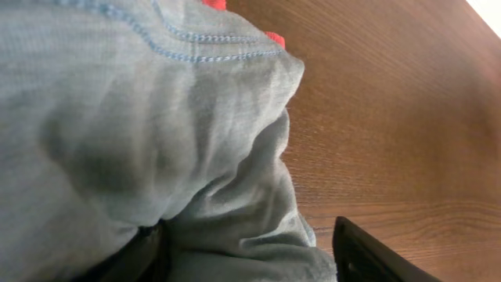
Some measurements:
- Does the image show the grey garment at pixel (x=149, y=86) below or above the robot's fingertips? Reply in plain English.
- The grey garment at pixel (x=149, y=86) appears above the robot's fingertips in the image.
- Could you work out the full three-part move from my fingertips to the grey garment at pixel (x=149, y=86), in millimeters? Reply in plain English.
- 29 millimetres left, 54 millimetres up and 4 millimetres forward in the hand's frame.
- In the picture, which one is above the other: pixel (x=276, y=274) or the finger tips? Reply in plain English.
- In the picture, the finger tips are above pixel (x=276, y=274).
